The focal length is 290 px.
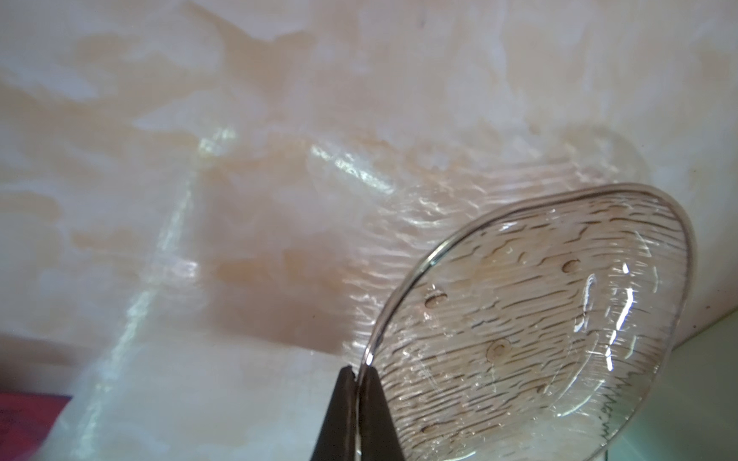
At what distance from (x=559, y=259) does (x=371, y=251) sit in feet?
0.27

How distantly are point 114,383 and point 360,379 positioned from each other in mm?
74

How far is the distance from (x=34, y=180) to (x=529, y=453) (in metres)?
0.24

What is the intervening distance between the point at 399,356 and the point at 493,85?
9.6 centimetres

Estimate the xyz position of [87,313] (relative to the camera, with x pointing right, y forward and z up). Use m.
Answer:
(-0.077, 0.075, -0.021)

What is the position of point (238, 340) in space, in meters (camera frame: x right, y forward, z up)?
(-0.042, 0.091, -0.033)

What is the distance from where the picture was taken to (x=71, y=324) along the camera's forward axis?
75 mm

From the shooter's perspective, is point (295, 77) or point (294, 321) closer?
point (295, 77)

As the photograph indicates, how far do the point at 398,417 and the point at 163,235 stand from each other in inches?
4.46

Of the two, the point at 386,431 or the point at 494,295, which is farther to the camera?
the point at 494,295

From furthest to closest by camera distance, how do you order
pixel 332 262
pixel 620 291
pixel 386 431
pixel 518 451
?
pixel 518 451 → pixel 620 291 → pixel 332 262 → pixel 386 431

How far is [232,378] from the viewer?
95 millimetres

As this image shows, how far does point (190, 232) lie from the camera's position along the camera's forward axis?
7.6cm

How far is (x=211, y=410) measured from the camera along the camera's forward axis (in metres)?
0.10

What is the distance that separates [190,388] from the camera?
92 mm

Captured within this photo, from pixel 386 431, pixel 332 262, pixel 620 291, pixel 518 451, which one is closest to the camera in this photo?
pixel 386 431

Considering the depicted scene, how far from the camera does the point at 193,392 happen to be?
0.09 meters

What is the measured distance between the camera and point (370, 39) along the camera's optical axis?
7.3 cm

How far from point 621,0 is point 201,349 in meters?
0.17

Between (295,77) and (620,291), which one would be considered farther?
(620,291)

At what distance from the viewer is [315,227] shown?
0.282ft

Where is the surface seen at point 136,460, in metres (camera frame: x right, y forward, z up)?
(-0.078, 0.095, -0.072)

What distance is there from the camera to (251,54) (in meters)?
0.07
